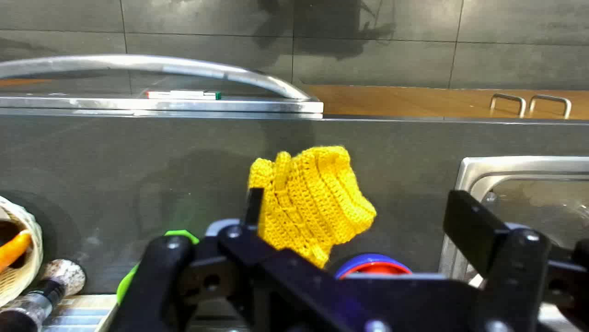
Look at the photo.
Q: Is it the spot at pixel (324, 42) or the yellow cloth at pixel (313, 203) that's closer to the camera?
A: yellow cloth at pixel (313, 203)
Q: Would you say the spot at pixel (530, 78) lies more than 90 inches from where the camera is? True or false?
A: False
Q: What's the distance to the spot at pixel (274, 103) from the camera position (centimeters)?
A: 47.7
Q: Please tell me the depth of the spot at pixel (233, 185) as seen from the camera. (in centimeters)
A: 47.3
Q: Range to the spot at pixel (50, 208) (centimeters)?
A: 47.3
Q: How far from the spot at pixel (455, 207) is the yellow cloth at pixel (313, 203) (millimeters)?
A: 294
